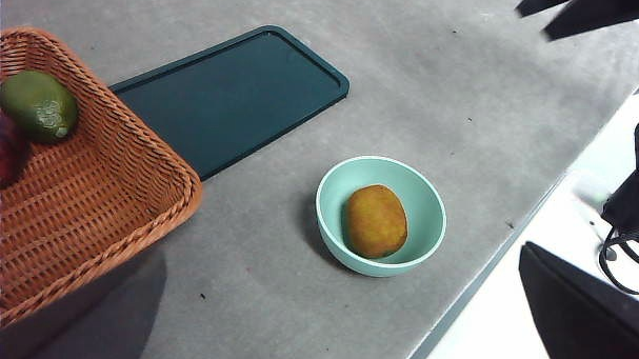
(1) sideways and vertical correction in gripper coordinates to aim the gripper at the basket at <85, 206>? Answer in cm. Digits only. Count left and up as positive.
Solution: 23.0, -13.1
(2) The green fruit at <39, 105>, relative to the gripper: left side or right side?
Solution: left
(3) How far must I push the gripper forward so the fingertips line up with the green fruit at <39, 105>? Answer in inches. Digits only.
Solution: 12.0
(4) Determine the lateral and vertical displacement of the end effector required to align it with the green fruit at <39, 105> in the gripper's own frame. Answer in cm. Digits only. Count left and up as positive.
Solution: 27.1, -4.7
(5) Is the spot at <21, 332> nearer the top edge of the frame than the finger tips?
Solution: no
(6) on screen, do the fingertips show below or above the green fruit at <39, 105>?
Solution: below
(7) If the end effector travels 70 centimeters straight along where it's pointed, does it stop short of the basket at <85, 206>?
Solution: no
